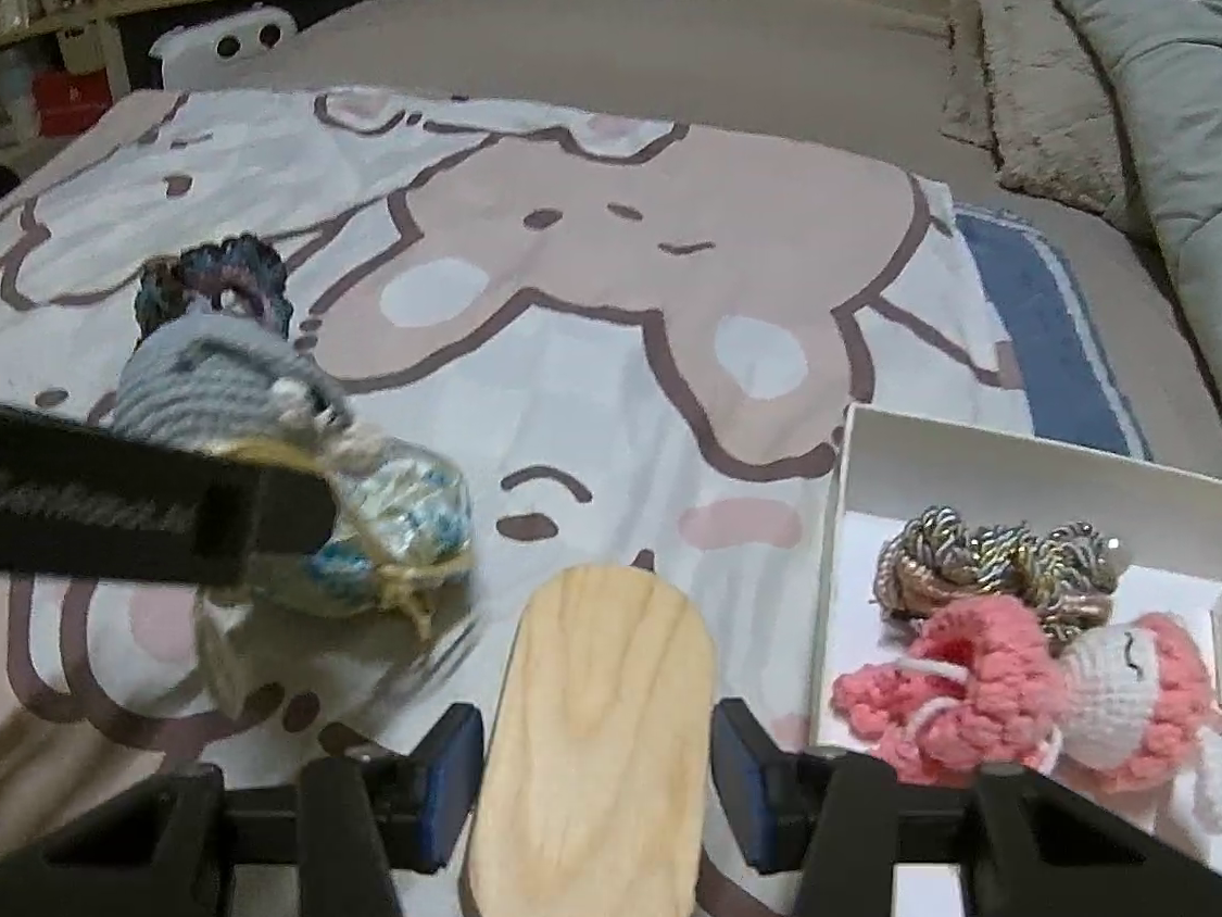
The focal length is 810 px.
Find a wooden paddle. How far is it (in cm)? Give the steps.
Location: (594, 782)
Endpoints: (491, 743), (706, 763)
Span in pixels = sqrt((706 - 491)**2 + (763 - 743)**2) = 216 px
True span ~ 3.6 cm
Distance from the camera = focal length * true span / span in pixels = 810 * 3.6 / 216 = 13.5 cm
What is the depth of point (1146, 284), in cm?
51.8
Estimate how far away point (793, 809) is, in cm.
9.6
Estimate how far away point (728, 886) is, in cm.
20.4
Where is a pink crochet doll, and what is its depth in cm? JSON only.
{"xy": [974, 694], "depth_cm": 19.7}
